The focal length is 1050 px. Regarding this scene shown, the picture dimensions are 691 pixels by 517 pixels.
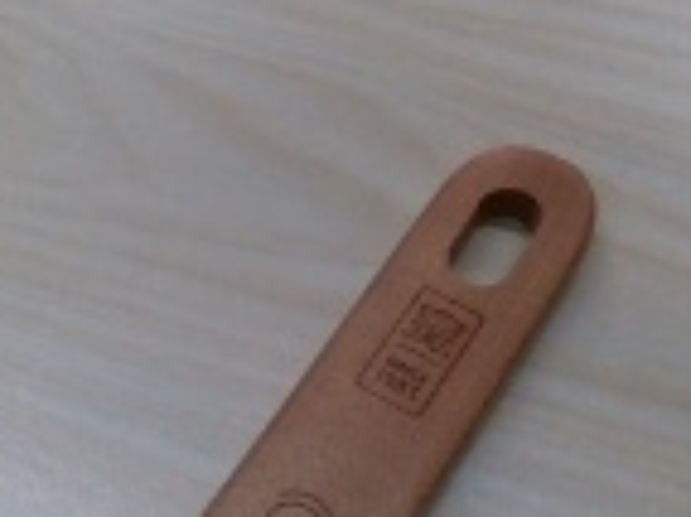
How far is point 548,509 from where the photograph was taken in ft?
0.495

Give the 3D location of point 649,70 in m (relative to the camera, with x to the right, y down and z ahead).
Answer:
(0.052, -0.033, 0.195)

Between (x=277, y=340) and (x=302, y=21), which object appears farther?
(x=302, y=21)

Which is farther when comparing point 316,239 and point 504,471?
point 316,239

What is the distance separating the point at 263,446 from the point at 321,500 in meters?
0.011

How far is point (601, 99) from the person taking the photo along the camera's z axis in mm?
192

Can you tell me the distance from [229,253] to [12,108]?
0.177 ft

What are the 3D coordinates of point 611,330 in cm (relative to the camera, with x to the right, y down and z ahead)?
(3.9, 1.1, 16.7)

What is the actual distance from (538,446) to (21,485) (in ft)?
0.249

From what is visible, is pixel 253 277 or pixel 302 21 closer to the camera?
pixel 253 277

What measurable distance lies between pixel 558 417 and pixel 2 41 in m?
0.126

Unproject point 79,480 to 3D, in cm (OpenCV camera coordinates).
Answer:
(-4.0, 3.3, 15.1)

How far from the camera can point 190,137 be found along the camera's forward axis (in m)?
0.187

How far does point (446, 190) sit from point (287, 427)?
0.160ft

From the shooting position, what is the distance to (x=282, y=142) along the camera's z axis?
187 mm

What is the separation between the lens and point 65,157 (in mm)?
185

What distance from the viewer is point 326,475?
14.4 cm

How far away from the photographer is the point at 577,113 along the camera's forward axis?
7.48 inches

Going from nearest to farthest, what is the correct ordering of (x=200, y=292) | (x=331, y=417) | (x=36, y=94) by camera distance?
(x=331, y=417), (x=200, y=292), (x=36, y=94)

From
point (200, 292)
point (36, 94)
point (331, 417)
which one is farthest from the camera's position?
point (36, 94)

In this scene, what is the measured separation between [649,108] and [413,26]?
1.75 inches

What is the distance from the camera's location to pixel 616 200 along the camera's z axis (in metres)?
0.180

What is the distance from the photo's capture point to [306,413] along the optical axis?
0.149m
